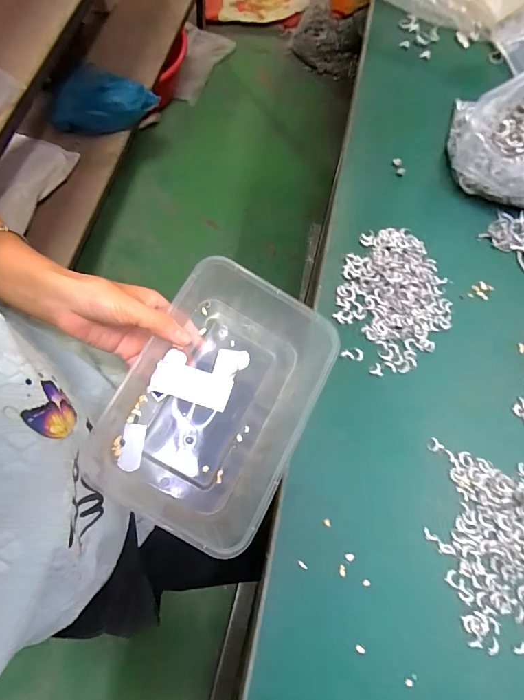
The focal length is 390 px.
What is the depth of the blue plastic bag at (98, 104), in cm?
112.8
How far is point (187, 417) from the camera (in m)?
0.312
